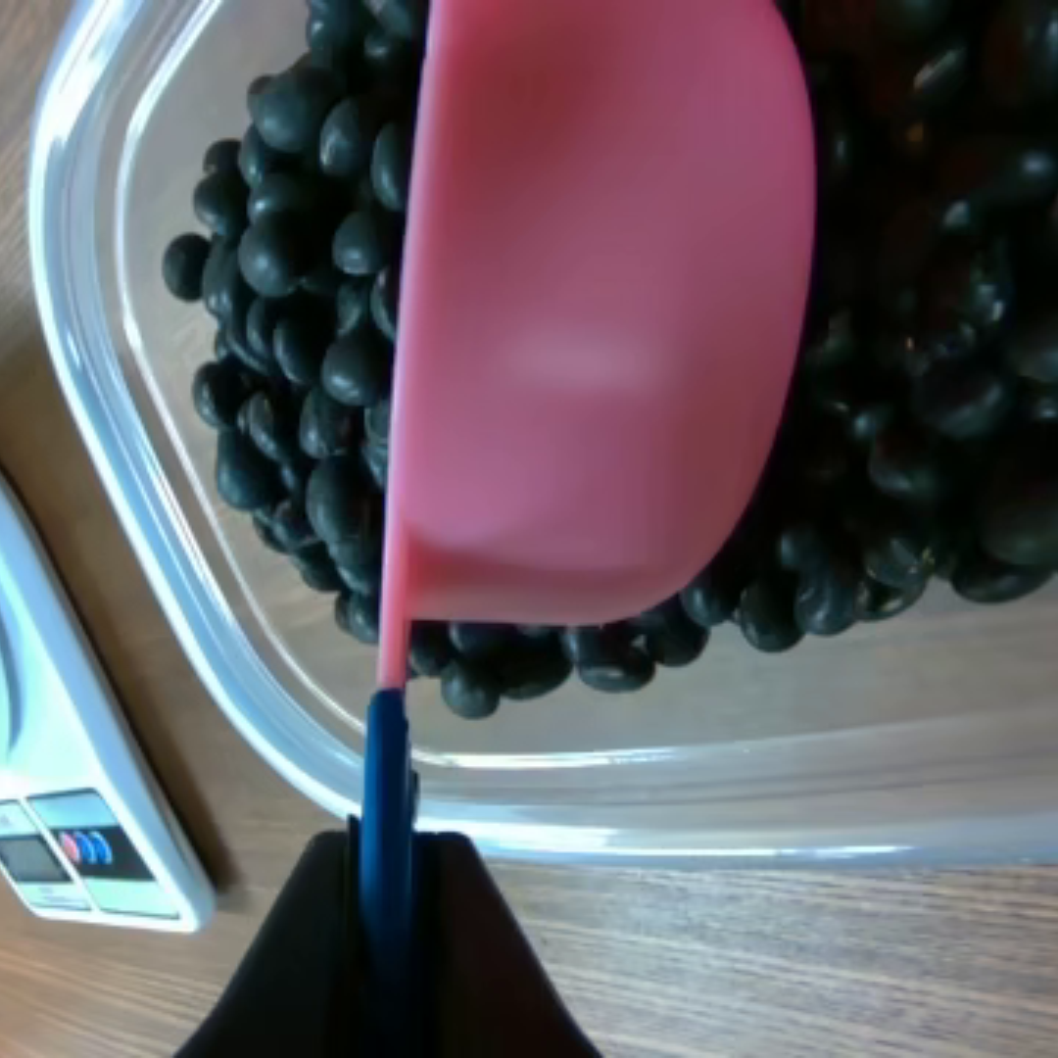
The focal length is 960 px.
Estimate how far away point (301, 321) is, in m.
0.120
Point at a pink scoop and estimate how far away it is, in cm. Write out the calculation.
Pixel: (603, 283)
Opposite edges: (401, 330), (790, 360)
Apparent span = sqrt((790 - 401)**2 + (360 - 330)**2) = 390 px
True span ~ 3.7 cm
Distance from the camera = focal length * true span / apparent span = 960 * 3.7 / 390 = 9.1 cm
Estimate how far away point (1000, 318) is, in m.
0.088
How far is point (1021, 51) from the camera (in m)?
0.076
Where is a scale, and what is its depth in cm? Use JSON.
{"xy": [63, 803], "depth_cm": 33.9}
